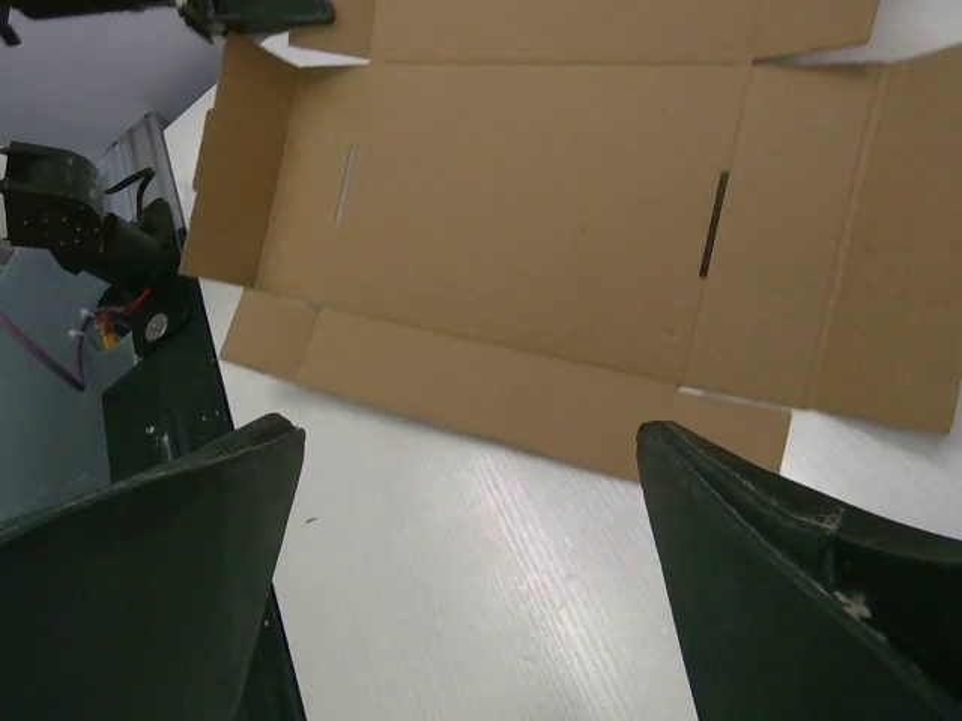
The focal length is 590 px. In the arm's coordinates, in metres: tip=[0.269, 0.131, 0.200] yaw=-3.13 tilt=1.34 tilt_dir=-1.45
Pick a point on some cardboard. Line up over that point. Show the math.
Cardboard: at (589, 214)
Where the gripper would land: (630, 536)
Error right in the picture ≈ 0.002 m
Error up in the picture ≈ 0.187 m
Picture right, in the arm's axes = (cos(yaw), sin(yaw)) = (cos(-3.13), sin(-3.13)) = (-1.000, -0.012)
Picture up, in the arm's axes = (-sin(yaw), cos(yaw)) = (0.012, -1.000)
Move = error right × picture right + error up × picture up = 0.002 × (-1.000, -0.012) + 0.187 × (0.012, -1.000) = (0.000, -0.187) m
Goal = tip + move = (0.269, 0.131) + (0.000, -0.187) = (0.269, -0.056) m
Length of the move = √(0.000² + (-0.187)²) = 0.187 m
Lined up already (within 0.02 m)? 0.187 ≥ 0.02, so no
